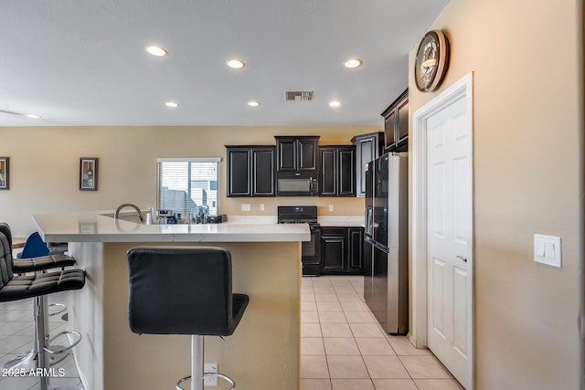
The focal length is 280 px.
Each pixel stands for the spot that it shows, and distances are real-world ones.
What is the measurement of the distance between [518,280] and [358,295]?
8.73 feet

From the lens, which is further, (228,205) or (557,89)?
(228,205)

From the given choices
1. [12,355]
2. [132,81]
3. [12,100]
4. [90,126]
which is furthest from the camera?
[90,126]

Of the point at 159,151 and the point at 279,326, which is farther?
the point at 159,151

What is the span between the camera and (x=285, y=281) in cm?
156

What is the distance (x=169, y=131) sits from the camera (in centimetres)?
517

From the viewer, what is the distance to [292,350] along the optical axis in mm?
1559

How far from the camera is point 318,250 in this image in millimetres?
4641

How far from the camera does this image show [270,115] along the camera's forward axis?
447cm

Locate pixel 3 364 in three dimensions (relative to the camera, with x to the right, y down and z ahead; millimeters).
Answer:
(-2247, 1320, 2148)

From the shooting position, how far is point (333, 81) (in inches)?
124

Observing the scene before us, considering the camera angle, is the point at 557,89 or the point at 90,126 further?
the point at 90,126

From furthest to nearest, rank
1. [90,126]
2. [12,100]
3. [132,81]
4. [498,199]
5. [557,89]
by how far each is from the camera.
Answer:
[90,126], [12,100], [132,81], [498,199], [557,89]

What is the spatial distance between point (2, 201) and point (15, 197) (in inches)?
10.0

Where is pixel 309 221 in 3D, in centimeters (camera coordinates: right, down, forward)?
(30, 47, 493)

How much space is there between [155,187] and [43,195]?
2.10 m

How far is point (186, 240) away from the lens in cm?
140

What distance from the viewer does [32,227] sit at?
5047 mm

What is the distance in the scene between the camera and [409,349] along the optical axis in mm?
2416

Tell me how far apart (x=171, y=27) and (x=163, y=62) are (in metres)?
0.65

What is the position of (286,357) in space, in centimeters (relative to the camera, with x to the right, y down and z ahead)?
(-3, 92, 156)

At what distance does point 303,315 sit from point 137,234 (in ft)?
7.36

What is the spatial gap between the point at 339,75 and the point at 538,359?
2.74 metres
